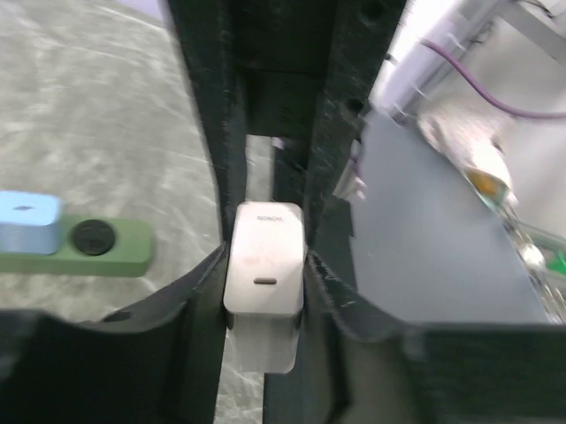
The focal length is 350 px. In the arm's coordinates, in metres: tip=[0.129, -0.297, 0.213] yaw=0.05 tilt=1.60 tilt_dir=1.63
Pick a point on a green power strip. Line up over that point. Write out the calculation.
Green power strip: at (128, 260)
Going straight down, the gripper lands at: (268, 255)
Offset right in the image ≈ -0.068 m
Offset up in the image ≈ 0.082 m
Image right, in the arm's axes = (cos(yaw), sin(yaw)) = (cos(0.05), sin(0.05)) = (0.999, 0.050)
Image up, in the arm's axes = (-sin(yaw), cos(yaw)) = (-0.050, 0.999)
Move = offset right · image right + offset up · image up = -0.068 · (0.999, 0.050) + 0.082 · (-0.050, 0.999) = (-0.072, 0.079) m
Goal = tip + move = (0.129, -0.297) + (-0.072, 0.079) = (0.057, -0.218) m
Distance to move = √((-0.072)² + 0.079²) = 0.107 m
Lined up already (within 0.02 m)? 0.107 ≥ 0.02, so no
